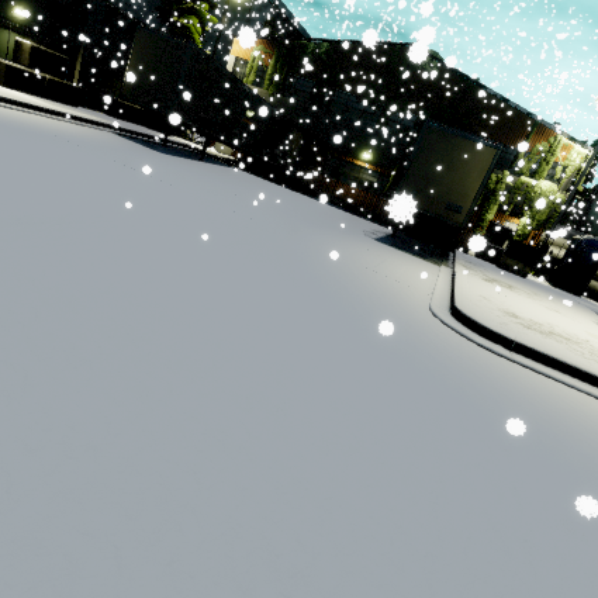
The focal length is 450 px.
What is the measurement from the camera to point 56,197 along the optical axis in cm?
681

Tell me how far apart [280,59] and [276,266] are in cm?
2867

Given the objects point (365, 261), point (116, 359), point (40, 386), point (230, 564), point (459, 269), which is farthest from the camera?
point (459, 269)

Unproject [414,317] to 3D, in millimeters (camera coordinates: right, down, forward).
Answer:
(1963, 331, 7768)

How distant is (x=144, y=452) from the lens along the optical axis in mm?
2495

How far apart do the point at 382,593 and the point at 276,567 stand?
0.55 metres

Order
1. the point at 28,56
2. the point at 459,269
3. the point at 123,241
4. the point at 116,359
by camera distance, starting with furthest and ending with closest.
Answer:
the point at 28,56, the point at 459,269, the point at 123,241, the point at 116,359

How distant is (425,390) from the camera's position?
16.0 feet

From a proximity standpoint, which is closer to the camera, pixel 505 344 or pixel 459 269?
pixel 505 344

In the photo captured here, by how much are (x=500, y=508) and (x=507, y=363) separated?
168 inches

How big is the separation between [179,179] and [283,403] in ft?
36.9

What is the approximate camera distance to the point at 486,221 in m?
28.9

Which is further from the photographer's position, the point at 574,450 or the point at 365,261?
the point at 365,261

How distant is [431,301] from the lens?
30.2 feet

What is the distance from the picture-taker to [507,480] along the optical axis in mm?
3665

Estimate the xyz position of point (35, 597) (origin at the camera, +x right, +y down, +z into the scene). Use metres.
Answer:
(-0.98, 1.12, 1.60)

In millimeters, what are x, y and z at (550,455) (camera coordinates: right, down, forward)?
(2467, 1544, 4440)

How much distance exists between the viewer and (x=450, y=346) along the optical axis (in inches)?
270

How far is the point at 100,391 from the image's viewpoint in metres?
2.85

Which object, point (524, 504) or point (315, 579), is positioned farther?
point (524, 504)

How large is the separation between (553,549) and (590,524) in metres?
0.72

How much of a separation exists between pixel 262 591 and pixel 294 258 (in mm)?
7131

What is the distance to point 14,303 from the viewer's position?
138 inches
